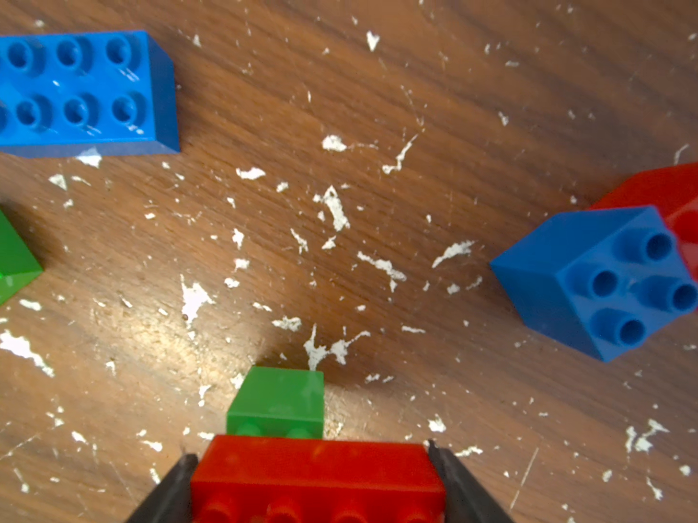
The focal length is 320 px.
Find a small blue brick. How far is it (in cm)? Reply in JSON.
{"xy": [595, 278], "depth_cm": 8.9}
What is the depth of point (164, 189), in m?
0.129
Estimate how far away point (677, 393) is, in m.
0.136
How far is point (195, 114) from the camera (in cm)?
12.5
